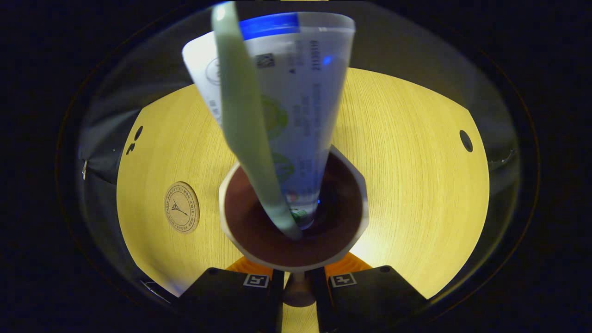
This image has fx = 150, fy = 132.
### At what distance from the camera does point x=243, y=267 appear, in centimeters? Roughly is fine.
8

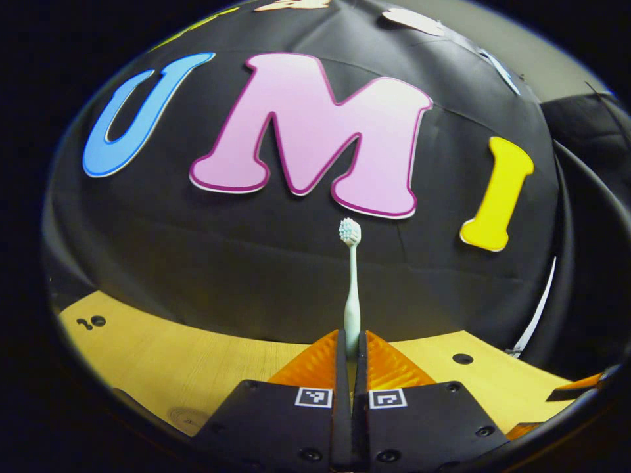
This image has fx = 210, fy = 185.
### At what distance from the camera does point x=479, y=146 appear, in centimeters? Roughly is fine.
32

